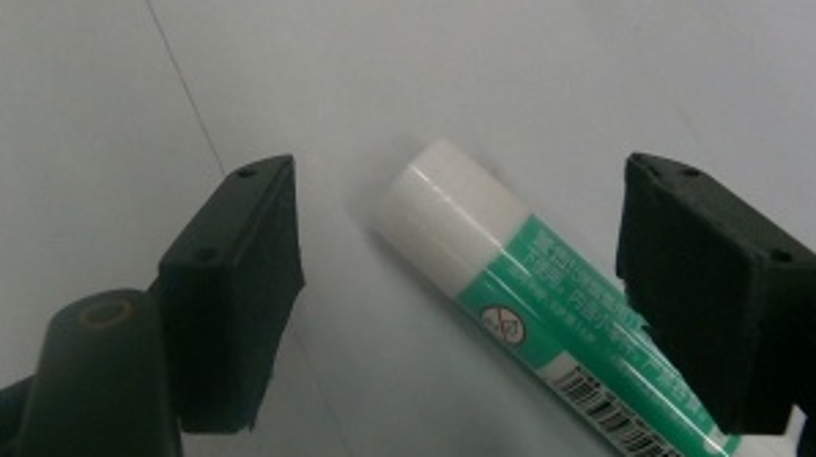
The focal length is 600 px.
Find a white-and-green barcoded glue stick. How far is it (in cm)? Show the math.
Position in the image: (554, 316)
Endpoints: (540, 382), (620, 293)
Apparent size = sqrt((620 - 540)^2 + (382 - 293)^2) = 120 px
Physical size: about 2.5 cm
Depth = focal length * physical size / apparent size = 600 * 2.5 / 120 = 12.5 cm
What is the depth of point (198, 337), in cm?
6.9
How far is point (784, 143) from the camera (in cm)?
14.8
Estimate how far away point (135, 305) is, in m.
0.067
